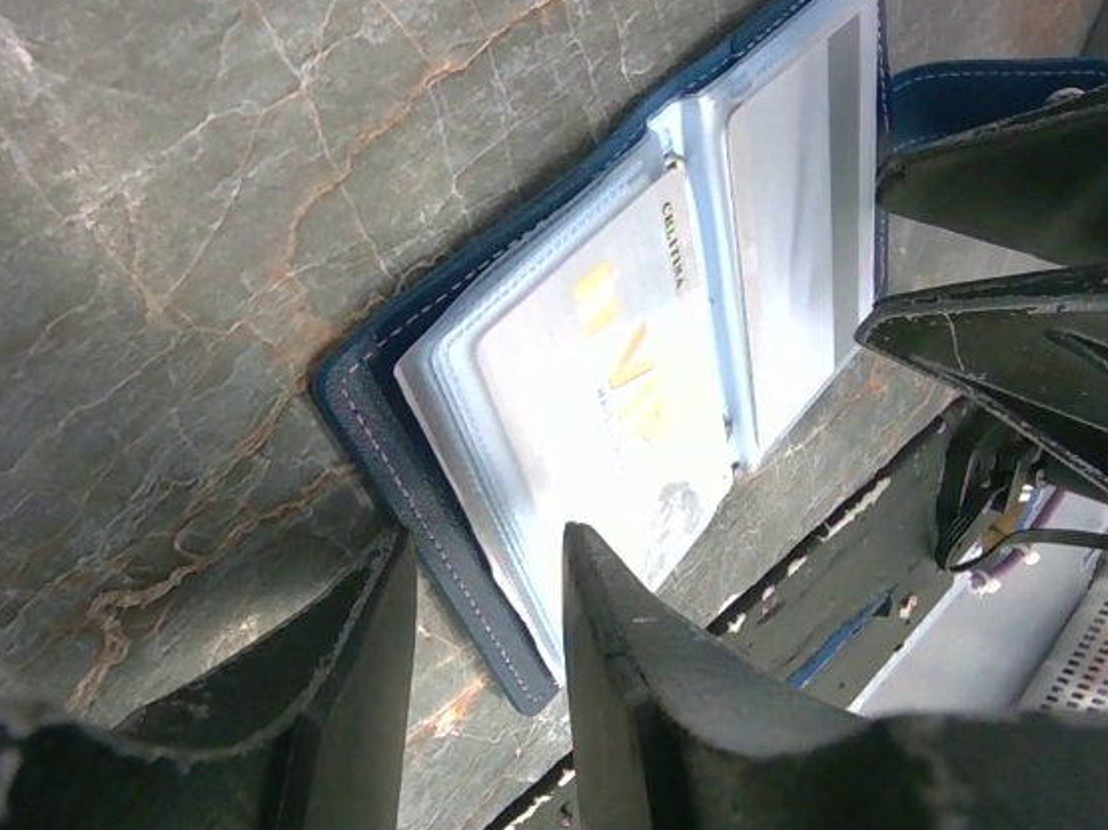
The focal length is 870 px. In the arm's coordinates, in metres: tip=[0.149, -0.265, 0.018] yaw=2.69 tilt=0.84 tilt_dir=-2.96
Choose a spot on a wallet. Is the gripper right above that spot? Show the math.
Wallet: pixel (945, 96)
Going straight down, the gripper lands at: (475, 539)
Offset right in the image ≈ 0.153 m
Offset up in the image ≈ 0.067 m
Image right, in the arm's axes = (cos(yaw), sin(yaw)) = (cos(2.69), sin(2.69)) = (-0.900, 0.436)
Image up, in the arm's axes = (-sin(yaw), cos(yaw)) = (-0.436, -0.900)
Move = offset right × image right + offset up × image up = 0.153 × (-0.900, 0.436) + 0.067 × (-0.436, -0.900) = (-0.167, 0.006) m
Target = tip + move = (0.149, -0.265) + (-0.167, 0.006) = (-0.018, -0.259) m
Length of the move = √((-0.167)² + 0.006²) = 0.167 m
Lined up (within 0.02 m)? 0.167 ≥ 0.02, so no
